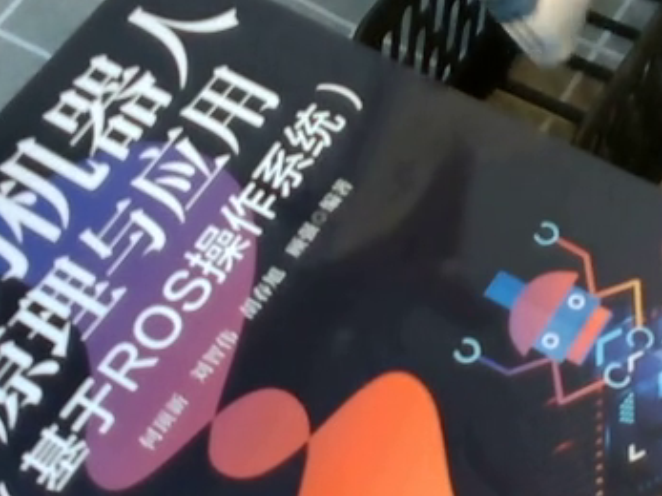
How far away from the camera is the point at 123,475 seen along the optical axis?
0.286 meters

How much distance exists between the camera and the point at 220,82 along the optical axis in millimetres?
343

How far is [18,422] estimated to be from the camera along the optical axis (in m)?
0.298

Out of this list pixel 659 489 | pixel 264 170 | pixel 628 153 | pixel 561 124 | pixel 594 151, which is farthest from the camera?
pixel 561 124

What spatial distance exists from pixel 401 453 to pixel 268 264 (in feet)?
0.217

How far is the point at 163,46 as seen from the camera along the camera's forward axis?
1.153ft

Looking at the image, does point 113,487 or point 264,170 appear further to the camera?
point 264,170

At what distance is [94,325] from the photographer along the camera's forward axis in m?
0.309

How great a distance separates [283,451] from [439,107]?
111mm

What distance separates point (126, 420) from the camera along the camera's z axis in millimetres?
293

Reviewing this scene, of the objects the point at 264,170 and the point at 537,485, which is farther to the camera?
the point at 264,170

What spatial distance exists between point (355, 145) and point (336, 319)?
55 millimetres

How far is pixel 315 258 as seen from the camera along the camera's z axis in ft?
1.013

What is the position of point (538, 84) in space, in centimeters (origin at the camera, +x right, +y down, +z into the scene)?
(9.0, -7.1, 49.8)

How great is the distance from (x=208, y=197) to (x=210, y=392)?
0.059 meters

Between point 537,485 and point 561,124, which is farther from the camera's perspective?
point 561,124

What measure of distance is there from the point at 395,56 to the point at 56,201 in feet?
0.480

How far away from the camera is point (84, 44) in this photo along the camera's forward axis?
1.163 feet

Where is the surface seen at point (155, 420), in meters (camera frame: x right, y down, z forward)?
(-0.044, 0.044, 0.292)

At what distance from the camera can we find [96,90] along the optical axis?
13.62 inches

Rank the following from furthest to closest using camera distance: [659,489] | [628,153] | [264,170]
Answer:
[628,153] → [264,170] → [659,489]

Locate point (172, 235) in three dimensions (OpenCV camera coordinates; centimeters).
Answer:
(-4.3, -0.3, 31.9)
